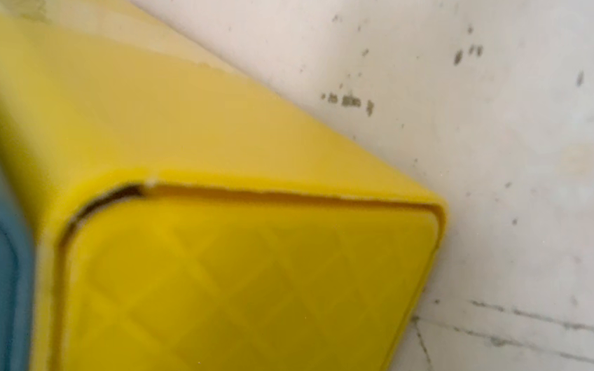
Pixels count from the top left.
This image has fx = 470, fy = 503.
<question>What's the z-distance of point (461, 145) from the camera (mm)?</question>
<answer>99 mm.</answer>
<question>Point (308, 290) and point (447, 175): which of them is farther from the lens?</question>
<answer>Point (447, 175).</answer>
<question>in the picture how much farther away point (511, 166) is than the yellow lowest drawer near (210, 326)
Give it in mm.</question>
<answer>25 mm.</answer>
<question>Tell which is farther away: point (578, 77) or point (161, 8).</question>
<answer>Point (161, 8).</answer>
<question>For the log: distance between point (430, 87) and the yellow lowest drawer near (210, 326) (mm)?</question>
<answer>71 mm.</answer>
